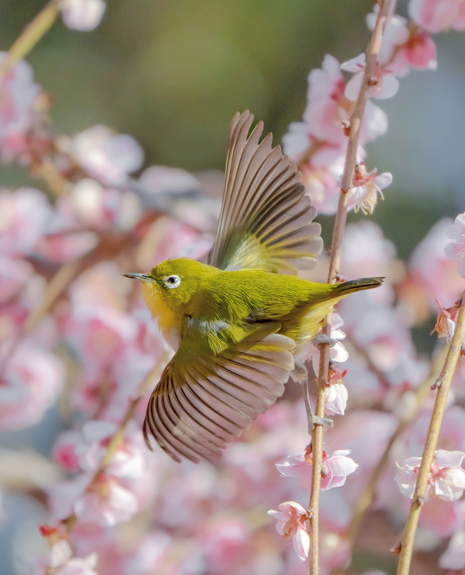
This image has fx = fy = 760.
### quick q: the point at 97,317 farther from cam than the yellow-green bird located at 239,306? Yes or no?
yes

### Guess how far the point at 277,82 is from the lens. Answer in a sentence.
Seen from the camera, the point at 277,82 lies at a depth of 41.1 centimetres.

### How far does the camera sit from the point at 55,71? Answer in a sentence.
Judging by eye, the point at 55,71 is 42.2 centimetres from the camera.

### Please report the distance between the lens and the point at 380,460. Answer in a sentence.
Relative to the camera, the point at 380,460 sits at a depth of 38.9 centimetres.

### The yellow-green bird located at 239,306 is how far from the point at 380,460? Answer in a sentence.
The actual distance between the point at 380,460 and the yellow-green bird located at 239,306 is close to 14.6 centimetres.

